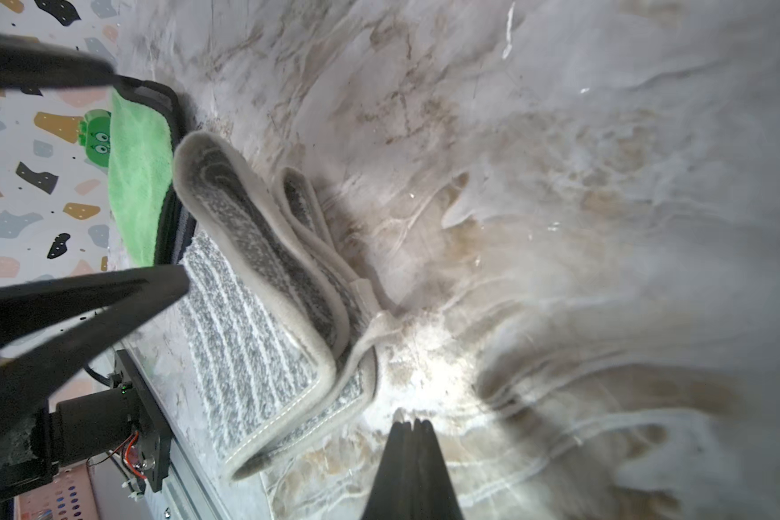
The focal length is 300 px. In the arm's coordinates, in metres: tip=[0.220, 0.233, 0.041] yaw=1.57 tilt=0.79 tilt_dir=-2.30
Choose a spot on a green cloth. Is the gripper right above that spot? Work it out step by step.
Green cloth: at (141, 151)
Spot straight below the gripper: (456, 407)
Gap right in the picture: about -0.329 m
Gap up in the picture: about 0.157 m
Picture right, in the arm's axes = (cos(yaw), sin(yaw)) = (cos(1.57), sin(1.57)) = (0.001, 1.000)
Picture up, in the arm's axes = (-sin(yaw), cos(yaw)) = (-1.000, 0.001)
Move = gap right * picture right + gap up * picture up = -0.329 * (0.001, 1.000) + 0.157 * (-1.000, 0.001) = (-0.157, -0.329) m
New position = tip + move = (0.220, 0.233) + (-0.157, -0.329) = (0.063, -0.096) m
Distance to move = sqrt((-0.157)^2 + (-0.329)^2) = 0.365 m
Lined up (within 0.02 m)? 0.365 >= 0.02, so no
